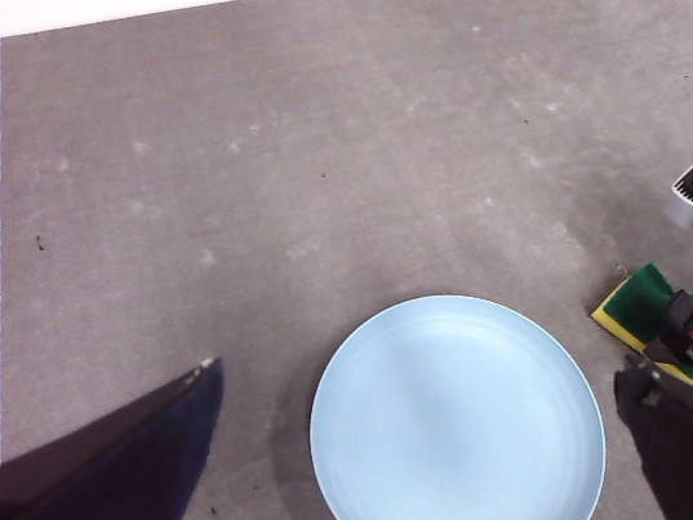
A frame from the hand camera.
(1) how far till the fingertips are even with the plate near 460,431
Report lengths in centimeters. Tell me briefly.
Solution: That'd be 23.7 cm.
(2) How far is the cloth near 638,305 from my fingertips, in centimeters? Tell me briefly.
Solution: approx 37.7 cm
(3) Which direction and how far sideways to align the fingertips with the plate near 460,431, in centimeters? Tell me briefly.
Solution: Approximately 2.7 cm right.
(4) I'd like to know the vertical offset, gripper frame, from my fingers' line to the plate near 460,431. Report lengths in centimeters. Tell me briefly.
Solution: It's 19.2 cm down.
